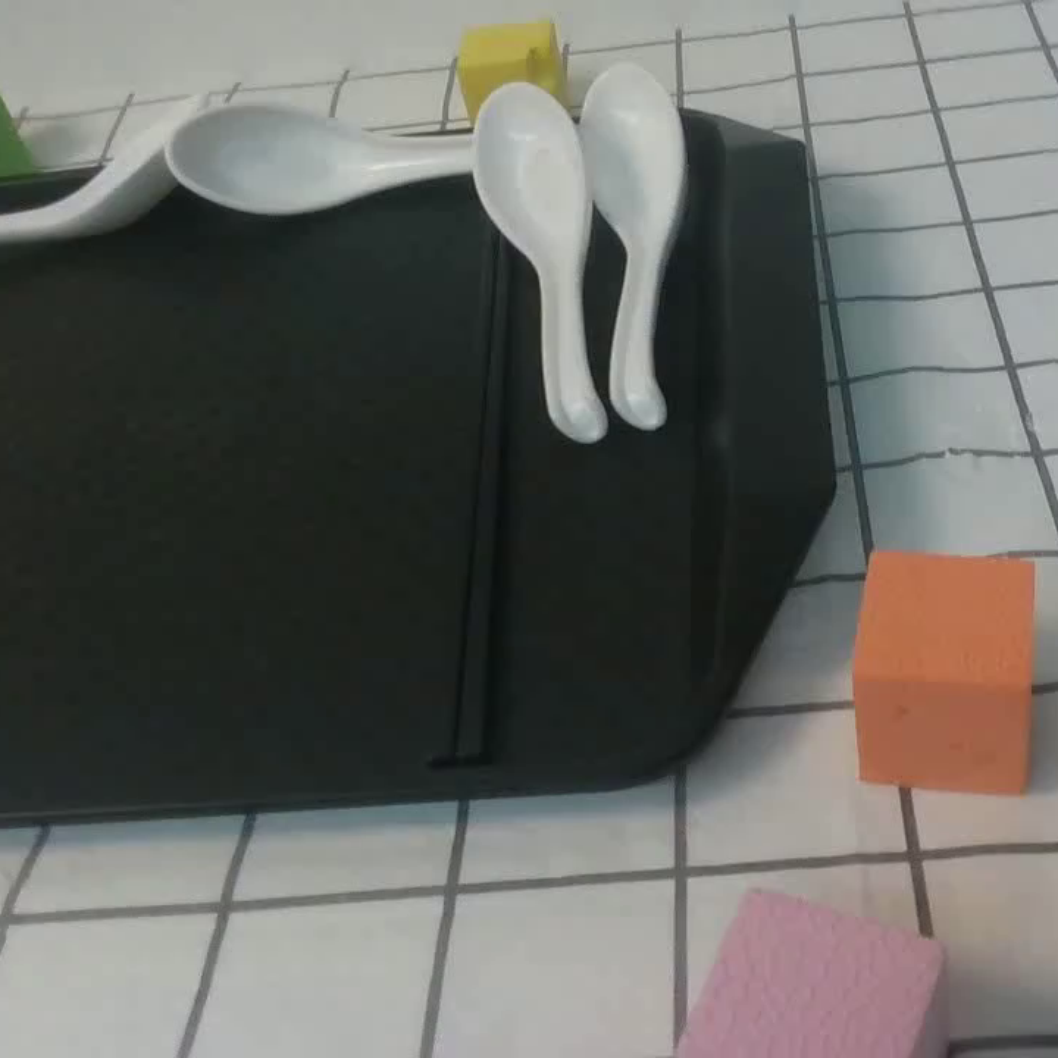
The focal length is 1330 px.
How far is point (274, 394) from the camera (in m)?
0.40
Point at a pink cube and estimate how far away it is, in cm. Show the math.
Pixel: (814, 976)
Opposite edges: (707, 974), (944, 974)
Span in pixels = 944 - 707 = 237 px
Physical span ≈ 3.9 cm
Depth = focal length × physical span / span in pixels = 1330 × 3.9 / 237 = 21.9 cm
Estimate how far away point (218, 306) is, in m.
0.43
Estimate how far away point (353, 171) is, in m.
0.46
